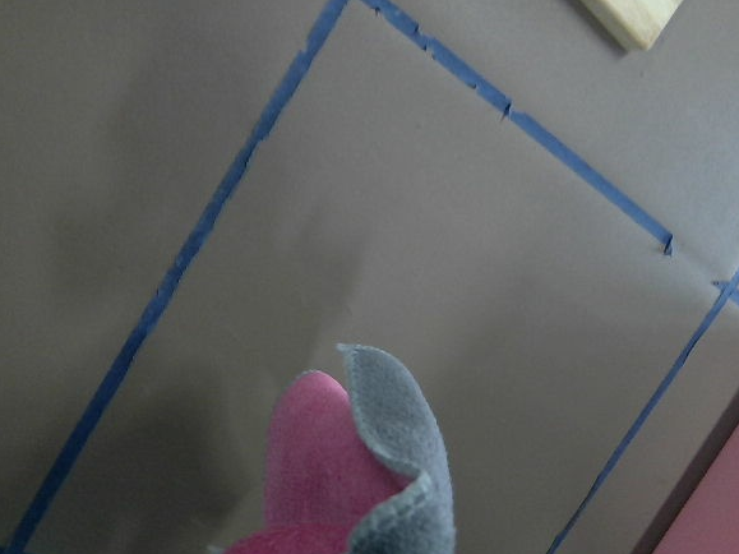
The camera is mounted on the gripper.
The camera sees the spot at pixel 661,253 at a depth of 46 centimeters.
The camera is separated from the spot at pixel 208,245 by 34 centimeters.
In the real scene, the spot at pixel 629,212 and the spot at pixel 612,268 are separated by 4 centimeters, point to point.
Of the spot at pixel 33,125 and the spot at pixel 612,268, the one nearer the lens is the spot at pixel 33,125.
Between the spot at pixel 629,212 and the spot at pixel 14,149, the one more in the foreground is the spot at pixel 14,149.
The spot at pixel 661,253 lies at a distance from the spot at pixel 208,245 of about 34 centimeters.
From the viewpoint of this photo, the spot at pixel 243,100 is 33 centimeters away.
